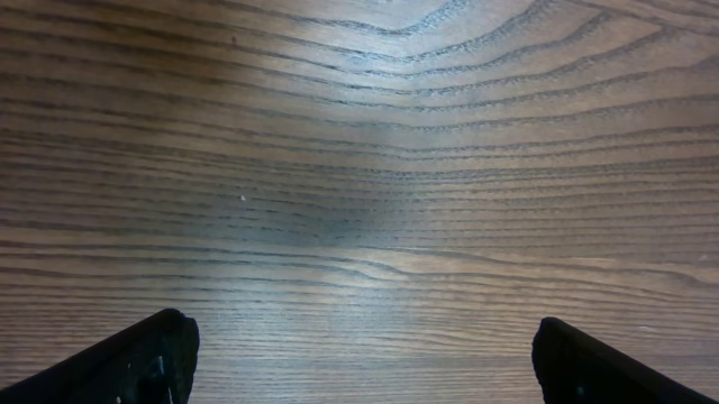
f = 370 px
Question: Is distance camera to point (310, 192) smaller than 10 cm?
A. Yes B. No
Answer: B

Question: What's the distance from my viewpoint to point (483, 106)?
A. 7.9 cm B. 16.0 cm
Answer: B

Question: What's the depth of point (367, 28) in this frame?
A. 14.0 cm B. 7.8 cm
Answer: A

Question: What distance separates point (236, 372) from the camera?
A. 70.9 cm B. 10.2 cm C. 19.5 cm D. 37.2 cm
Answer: C

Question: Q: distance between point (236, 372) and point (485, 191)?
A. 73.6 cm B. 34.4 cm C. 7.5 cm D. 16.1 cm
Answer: D

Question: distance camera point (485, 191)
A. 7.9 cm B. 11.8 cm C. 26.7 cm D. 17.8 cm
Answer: D

